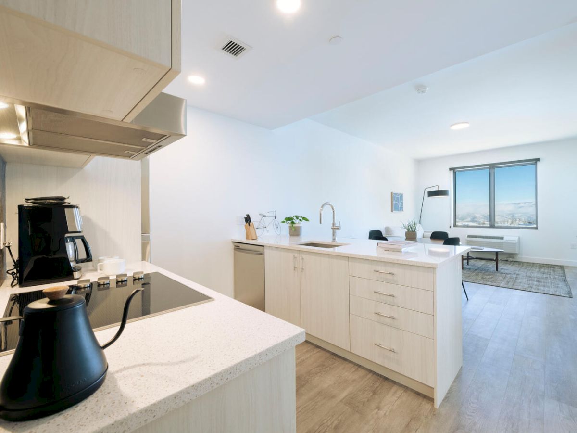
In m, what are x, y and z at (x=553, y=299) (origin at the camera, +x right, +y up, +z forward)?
(3.54, -1.11, 3.42)

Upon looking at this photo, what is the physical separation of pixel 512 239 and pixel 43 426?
7.96m

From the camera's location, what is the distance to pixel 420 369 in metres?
1.64

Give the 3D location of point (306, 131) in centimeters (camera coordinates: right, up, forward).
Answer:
(28, 135, 405)

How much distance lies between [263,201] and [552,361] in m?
3.10

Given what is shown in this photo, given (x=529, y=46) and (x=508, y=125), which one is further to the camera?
(x=508, y=125)

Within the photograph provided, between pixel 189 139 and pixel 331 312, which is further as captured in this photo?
pixel 189 139

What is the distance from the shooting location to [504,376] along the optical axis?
1.87 m

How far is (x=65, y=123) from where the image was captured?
86cm

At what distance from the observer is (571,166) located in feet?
17.9

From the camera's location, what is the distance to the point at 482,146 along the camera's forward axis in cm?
596

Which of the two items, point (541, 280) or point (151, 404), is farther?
point (541, 280)

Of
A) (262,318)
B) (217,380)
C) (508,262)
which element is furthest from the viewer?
(508,262)

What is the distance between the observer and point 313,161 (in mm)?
4168

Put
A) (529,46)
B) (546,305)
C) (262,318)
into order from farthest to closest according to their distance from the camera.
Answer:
1. (546,305)
2. (529,46)
3. (262,318)

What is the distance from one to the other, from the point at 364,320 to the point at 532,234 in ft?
21.3

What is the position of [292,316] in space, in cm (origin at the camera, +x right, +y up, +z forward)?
(3, -96, 245)

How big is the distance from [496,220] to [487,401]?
6.33 meters

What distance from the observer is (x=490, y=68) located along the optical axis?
266 centimetres

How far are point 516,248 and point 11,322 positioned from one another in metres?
7.99

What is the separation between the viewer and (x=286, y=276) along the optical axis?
97.0 inches

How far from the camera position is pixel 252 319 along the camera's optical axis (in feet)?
2.63

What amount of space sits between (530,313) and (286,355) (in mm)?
3685
